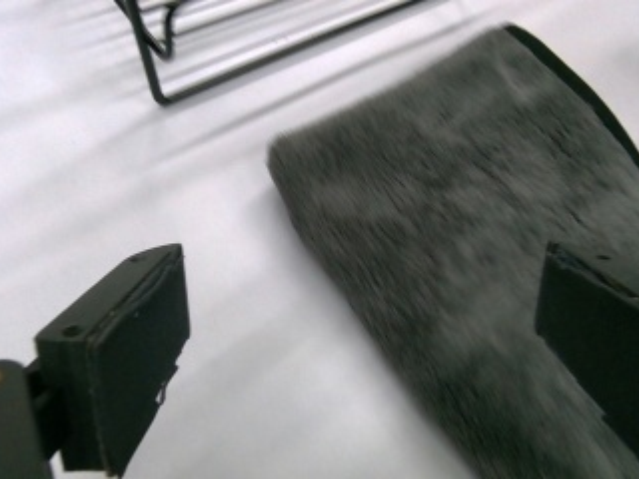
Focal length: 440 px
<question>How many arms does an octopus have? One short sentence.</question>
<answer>An octopus has eight arms.</answer>
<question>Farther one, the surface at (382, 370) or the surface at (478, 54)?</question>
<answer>surface at (478, 54)</answer>
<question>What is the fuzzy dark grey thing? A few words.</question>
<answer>A piece of plush cloth</answer>
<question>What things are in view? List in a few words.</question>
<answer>Grey fuzzy cloth, black wire rack, gripper fingers</answer>
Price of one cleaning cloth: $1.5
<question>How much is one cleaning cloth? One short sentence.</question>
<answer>One cleaning cloth costs $1.5.</answer>
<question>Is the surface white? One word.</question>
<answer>Yes</answer>
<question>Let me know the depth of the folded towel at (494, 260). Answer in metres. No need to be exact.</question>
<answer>0.16</answer>
